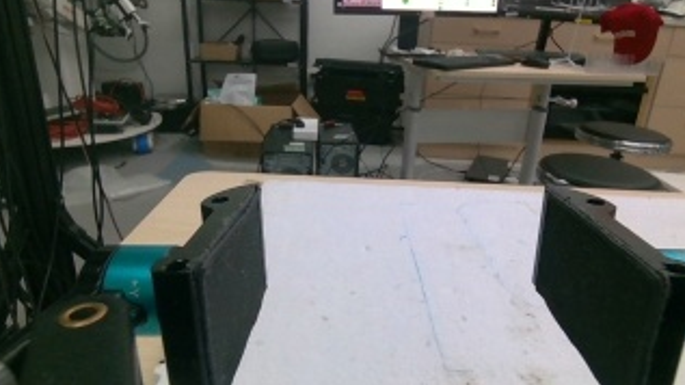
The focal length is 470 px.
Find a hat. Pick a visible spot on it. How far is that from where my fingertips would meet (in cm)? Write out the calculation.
Where the fingertips would meet: pixel (396, 227), depth ~ 11.4 cm
Hat: pixel (632, 20), depth ~ 157.0 cm
Ahead = object depth - fingertip depth = 157.0 - 11.4 = 145.6 cm
Right of the fingertips ~ 91.8 cm
Down from the fingertips ~ -60.2 cm
Straight-line distance = sqrt(ahead**2 + right**2 + down**2) = sqrt(145.6**2 + 91.8**2 + (-60.2)**2) = 182.3 cm
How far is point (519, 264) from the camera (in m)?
0.34
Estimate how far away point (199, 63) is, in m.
2.97
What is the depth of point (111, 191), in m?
2.08
